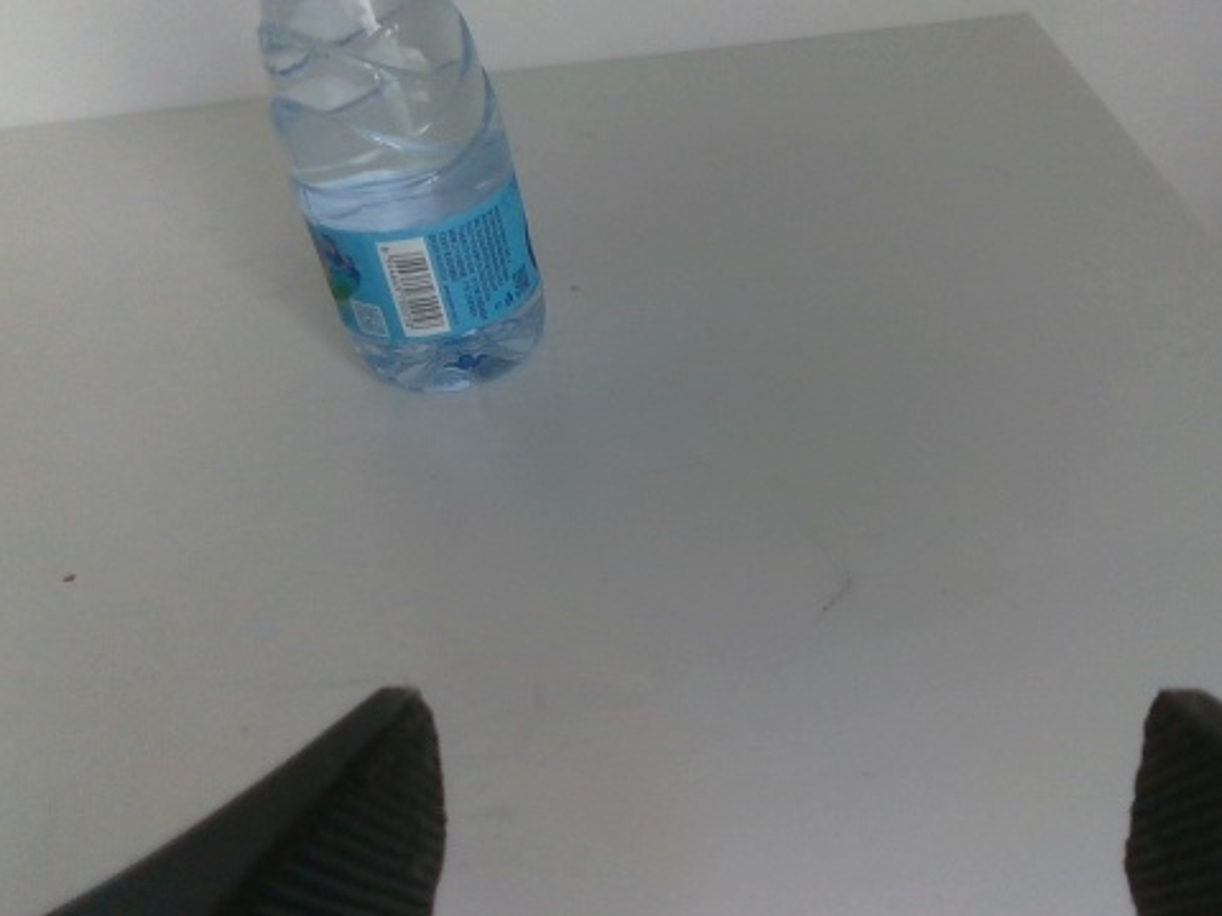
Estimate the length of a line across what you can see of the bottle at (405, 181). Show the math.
Actual size ≈ 6.4 cm
Endpoints: (302, 211), (508, 152)
Apparent size = √((508 - 302)² + (211 - 152)²) = 214 px
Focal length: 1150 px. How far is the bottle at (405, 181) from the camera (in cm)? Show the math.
Depth = focal length × actual size / apparent size = 1150 × 6.4 / 214 = 34.4 cm
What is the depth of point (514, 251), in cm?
37.0
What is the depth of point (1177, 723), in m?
0.107
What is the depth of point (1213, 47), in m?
0.662
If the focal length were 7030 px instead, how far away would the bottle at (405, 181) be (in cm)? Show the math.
Depth = focal length × actual size / apparent size = 7030 × 6.4 / 214 = 210.2 cm
